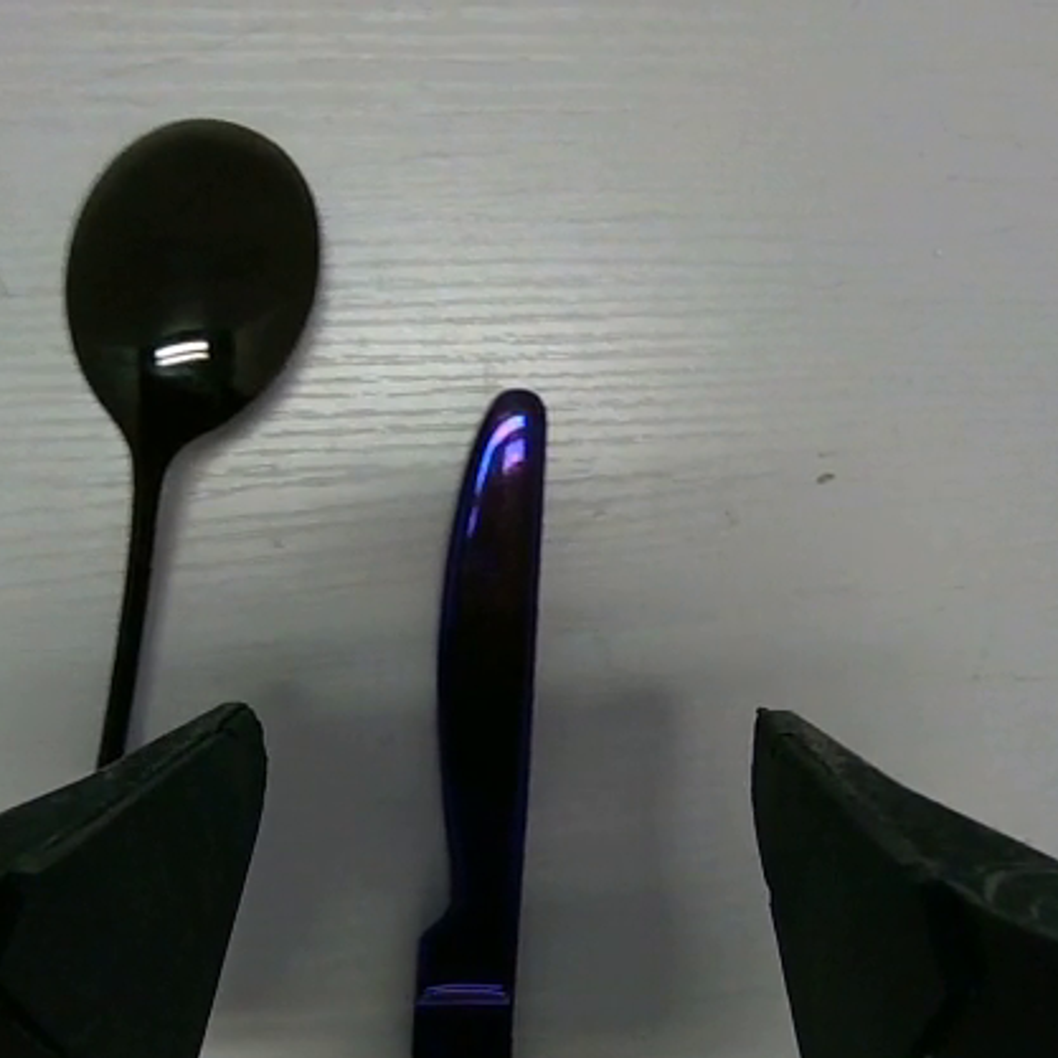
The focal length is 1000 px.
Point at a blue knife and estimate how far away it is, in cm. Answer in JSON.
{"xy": [483, 762], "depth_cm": 17.9}
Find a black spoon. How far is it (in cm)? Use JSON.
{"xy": [191, 254], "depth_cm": 15.8}
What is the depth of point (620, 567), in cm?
18.2
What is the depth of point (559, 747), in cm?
18.4
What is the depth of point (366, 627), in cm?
17.8
